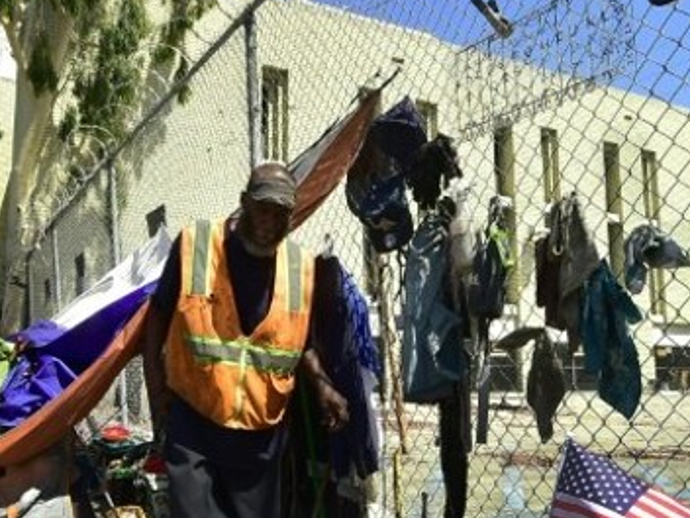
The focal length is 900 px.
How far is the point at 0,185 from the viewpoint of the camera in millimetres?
23059

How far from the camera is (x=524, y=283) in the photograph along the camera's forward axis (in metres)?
3.21

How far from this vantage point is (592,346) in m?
2.52

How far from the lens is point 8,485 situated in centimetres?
428

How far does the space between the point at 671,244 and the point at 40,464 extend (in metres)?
3.20

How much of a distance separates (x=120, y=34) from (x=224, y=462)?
13614mm

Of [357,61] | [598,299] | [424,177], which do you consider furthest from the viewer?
[357,61]

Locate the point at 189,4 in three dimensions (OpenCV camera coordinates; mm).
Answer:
(-2869, -4679, 16208)

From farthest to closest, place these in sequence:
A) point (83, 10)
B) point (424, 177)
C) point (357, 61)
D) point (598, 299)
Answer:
point (83, 10)
point (357, 61)
point (424, 177)
point (598, 299)

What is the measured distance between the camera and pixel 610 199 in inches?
157

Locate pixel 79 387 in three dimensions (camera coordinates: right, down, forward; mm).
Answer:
(-1201, 581, 4008)

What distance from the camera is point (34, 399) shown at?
523 centimetres

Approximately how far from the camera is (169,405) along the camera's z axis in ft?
10.4

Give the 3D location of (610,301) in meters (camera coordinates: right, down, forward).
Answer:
(0.70, 0.11, 2.53)

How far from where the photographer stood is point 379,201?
331 cm

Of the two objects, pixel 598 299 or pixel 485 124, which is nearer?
pixel 598 299

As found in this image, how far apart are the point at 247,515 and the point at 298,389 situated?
0.49 meters

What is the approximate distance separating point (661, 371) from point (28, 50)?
14262 mm

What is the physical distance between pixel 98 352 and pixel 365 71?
2342 millimetres

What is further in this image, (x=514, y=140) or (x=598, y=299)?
(x=514, y=140)

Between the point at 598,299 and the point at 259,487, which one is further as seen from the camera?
the point at 259,487

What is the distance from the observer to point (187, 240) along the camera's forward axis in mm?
3176

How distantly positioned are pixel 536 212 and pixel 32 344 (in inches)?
123
